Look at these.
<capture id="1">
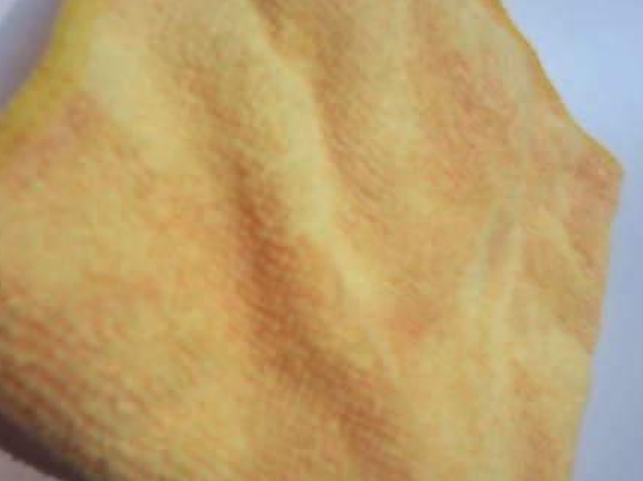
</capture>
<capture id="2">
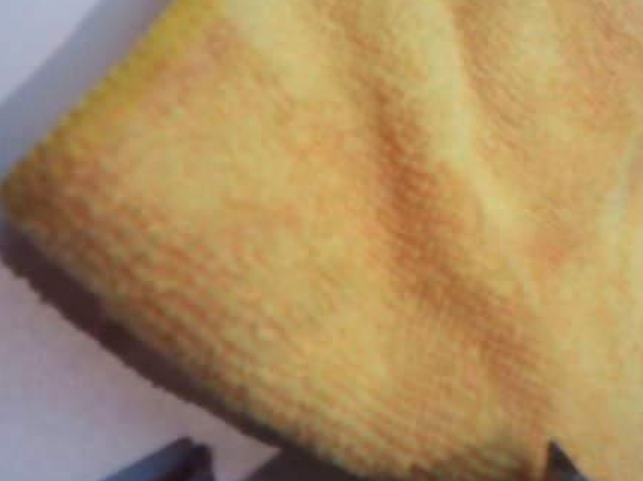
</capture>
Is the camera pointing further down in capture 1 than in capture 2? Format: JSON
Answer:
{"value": "no"}
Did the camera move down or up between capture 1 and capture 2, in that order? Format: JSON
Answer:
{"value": "down"}
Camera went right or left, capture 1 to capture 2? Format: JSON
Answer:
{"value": "left"}
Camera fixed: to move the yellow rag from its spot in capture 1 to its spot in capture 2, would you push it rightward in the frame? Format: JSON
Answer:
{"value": "yes"}
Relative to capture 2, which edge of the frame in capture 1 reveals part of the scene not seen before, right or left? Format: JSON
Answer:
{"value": "right"}
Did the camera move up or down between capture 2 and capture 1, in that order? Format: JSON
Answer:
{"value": "up"}
